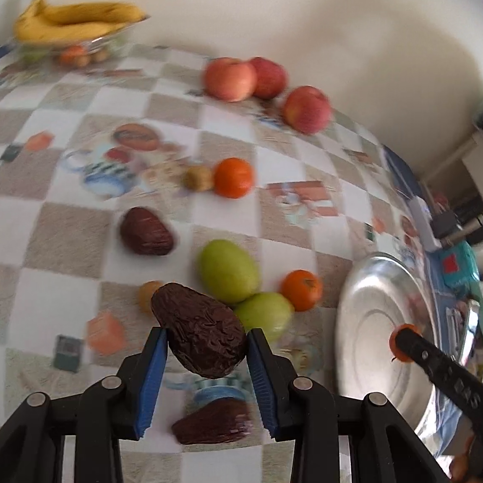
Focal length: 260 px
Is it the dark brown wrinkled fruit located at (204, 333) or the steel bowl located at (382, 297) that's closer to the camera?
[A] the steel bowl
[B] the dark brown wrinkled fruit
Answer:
[B] the dark brown wrinkled fruit
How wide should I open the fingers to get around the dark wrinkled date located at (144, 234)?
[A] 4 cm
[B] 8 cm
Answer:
[A] 4 cm
